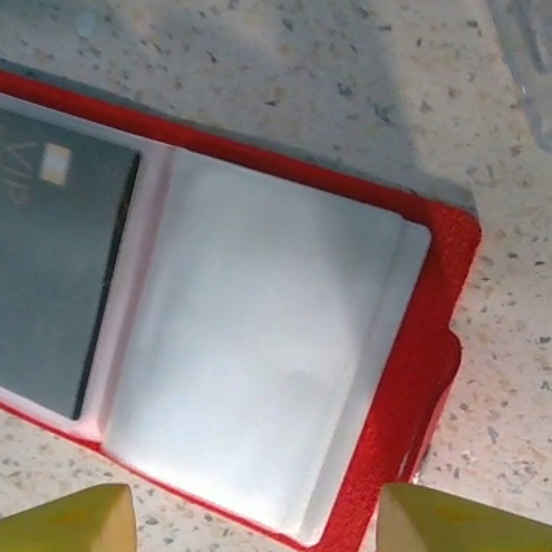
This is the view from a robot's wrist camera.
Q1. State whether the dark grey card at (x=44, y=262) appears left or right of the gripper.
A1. left

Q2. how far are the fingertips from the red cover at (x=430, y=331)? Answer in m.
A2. 0.080

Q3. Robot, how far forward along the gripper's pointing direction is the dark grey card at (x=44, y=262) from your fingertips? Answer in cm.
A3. 10.2

